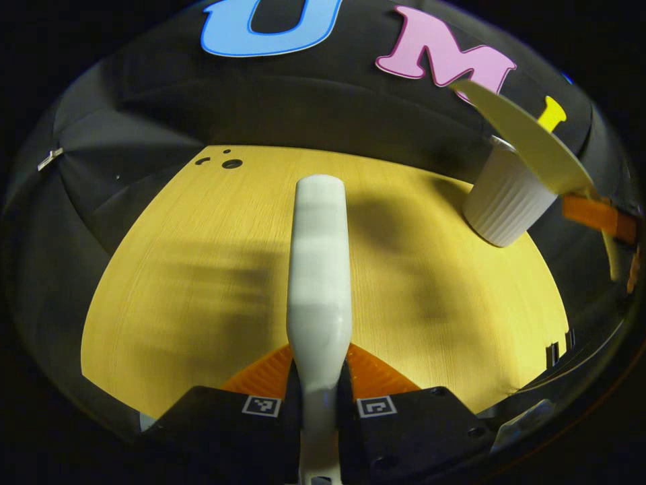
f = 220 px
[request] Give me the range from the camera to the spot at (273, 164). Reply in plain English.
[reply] Somewhere near 485mm.
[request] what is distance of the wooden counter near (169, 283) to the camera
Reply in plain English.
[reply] The camera is 250mm from the wooden counter near (169, 283).
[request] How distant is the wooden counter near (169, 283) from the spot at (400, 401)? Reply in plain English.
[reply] Approximately 318mm.
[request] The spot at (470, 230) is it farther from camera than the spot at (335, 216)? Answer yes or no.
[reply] yes
